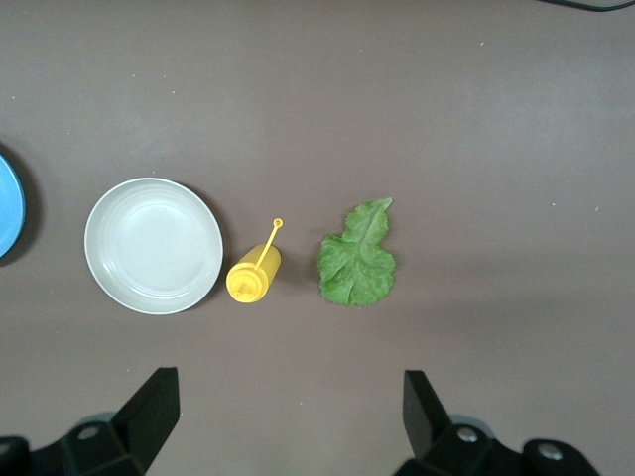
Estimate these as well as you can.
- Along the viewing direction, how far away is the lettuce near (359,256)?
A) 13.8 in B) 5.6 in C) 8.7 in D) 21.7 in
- D
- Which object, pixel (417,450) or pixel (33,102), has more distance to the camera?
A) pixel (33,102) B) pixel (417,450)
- A
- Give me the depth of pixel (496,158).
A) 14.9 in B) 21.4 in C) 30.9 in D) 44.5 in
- B
